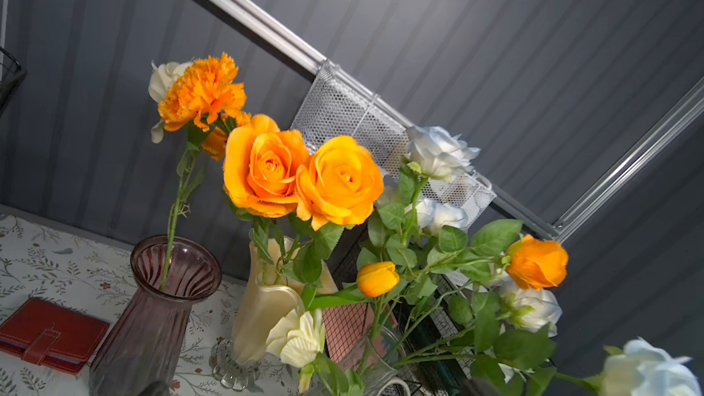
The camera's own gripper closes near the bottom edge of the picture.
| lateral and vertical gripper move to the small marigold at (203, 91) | left: 8 centimetres, up: 7 centimetres |
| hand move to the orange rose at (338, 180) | right: 2 centimetres, up: 1 centimetre, forward: 16 centimetres |
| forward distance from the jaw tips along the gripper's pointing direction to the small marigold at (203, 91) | 18 centimetres |
